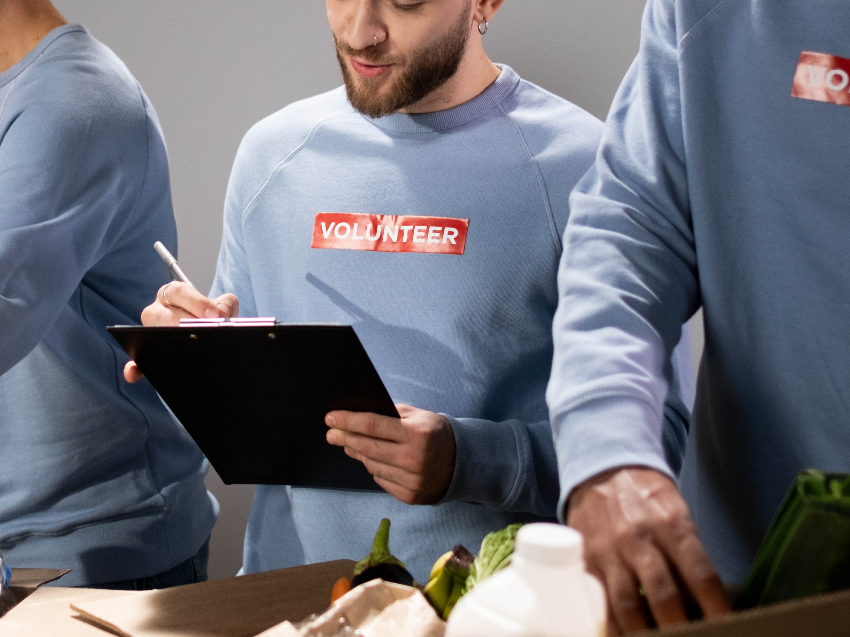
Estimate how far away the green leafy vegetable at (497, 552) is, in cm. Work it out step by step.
Edge pixels: (520, 524), (469, 588)
Physical span ≈ 6.7 cm
Span in pixels = √((520 − 469)² + (588 − 524)²) = 82 px
Focal length ≈ 1340 px
Depth = focal length × physical span ÷ span in pixels = 1340 × 6.7 ÷ 82 = 109.5 cm
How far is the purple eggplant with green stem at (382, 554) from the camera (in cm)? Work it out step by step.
Edge pixels: (386, 517), (386, 581)
Physical span ≈ 5.9 cm
Span in pixels = 581 − 517 = 64 px
Depth = focal length × physical span ÷ span in pixels = 1340 × 5.9 ÷ 64 = 123.5 cm
